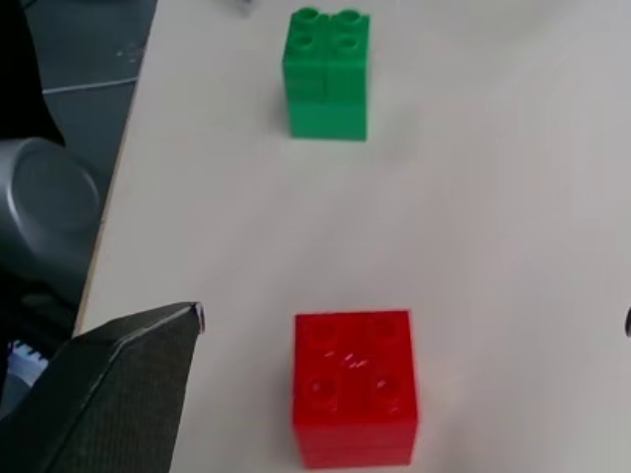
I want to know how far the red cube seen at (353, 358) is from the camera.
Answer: Approximately 15.1 cm.
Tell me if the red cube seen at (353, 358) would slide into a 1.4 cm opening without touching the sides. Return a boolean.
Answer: False
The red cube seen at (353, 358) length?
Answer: My estimate is 4.2 cm.
